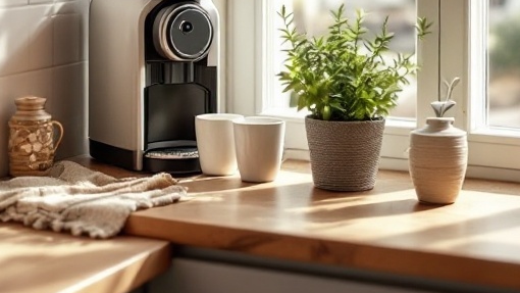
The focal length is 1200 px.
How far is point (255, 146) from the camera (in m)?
2.209
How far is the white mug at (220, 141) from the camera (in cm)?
226.6
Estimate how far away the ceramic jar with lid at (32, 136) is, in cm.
217.2
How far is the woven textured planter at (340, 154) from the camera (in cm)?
214.5
